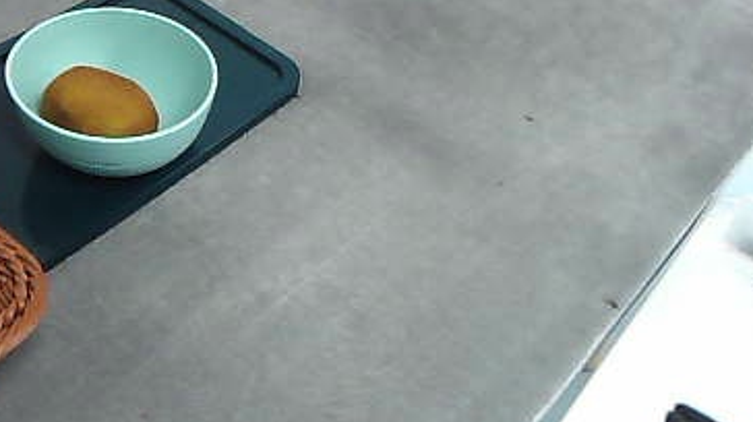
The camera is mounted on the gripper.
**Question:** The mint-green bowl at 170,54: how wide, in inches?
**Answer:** 4.7 inches

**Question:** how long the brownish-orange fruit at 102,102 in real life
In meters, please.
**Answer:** 0.066 meters

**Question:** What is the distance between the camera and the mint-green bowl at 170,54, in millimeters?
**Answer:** 596 millimeters

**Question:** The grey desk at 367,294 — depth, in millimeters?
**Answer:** 537 millimeters

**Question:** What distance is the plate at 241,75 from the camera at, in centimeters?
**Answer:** 64.9 centimeters

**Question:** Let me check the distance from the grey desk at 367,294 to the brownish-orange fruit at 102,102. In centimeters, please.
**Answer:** 18.9 centimeters

